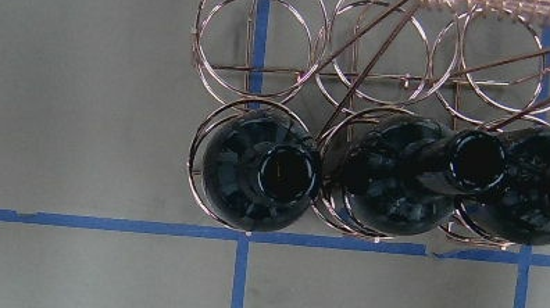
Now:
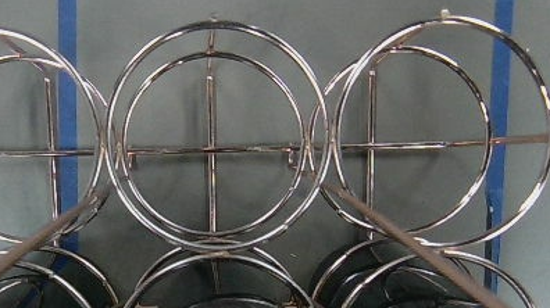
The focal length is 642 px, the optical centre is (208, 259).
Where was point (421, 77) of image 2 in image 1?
[495, 38]
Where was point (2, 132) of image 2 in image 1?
[215, 53]
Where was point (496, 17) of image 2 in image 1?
out of view
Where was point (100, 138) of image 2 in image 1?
[283, 60]
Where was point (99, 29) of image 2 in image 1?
out of view
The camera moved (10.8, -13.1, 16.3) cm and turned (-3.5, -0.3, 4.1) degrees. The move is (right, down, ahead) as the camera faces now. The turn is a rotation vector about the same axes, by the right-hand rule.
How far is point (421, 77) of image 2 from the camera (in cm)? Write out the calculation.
Match in image 1: (495, 38)
Lens distortion: small
With the camera's turn undone = (495, 38) rotated by (3.5, 0.3, -4.1) degrees = (488, -28)
Disparity in y = -28 - 77 = -105 px
Pixels from centre = -28 - 259 = -287 px
Depth = (focal length * move down - pixels from centre * move ahead) / disparity = (642 * (-13.1) - (-287) * 16.3) / (-105) = (-8410.2 - (-4678.1)) / (-105) = -3732.1 / (-105) = 35.5 cm
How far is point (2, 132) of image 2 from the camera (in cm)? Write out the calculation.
Match in image 1: (215, 53)
Lens distortion: small
With the camera's turn undone = (215, 53) rotated by (3.5, 0.3, -4.1) degrees = (202, 9)
Disparity in x = 202 - 2 = 200 px
Pixels from centre = 202 - 208 = -6 px
Depth = (focal length * move right - pixels from centre * move ahead) / disparity = (642 * 10.8 - (-6) * 16.3) / 200 = (6933.6 - (-97.8)) / 200 = 7031.4 / 200 = 35.2 cm
